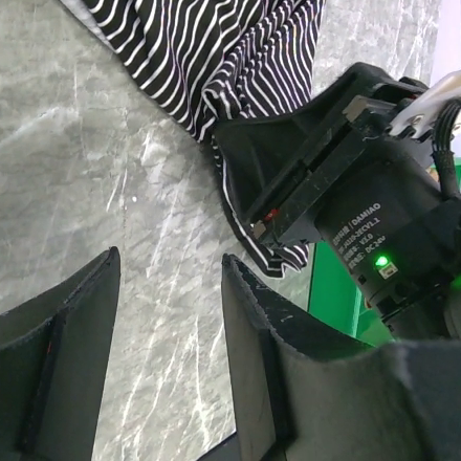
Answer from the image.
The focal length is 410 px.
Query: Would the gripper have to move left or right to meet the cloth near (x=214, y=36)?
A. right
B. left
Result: A.
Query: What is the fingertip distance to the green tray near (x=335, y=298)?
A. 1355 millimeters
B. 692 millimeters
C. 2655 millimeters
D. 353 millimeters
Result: D.
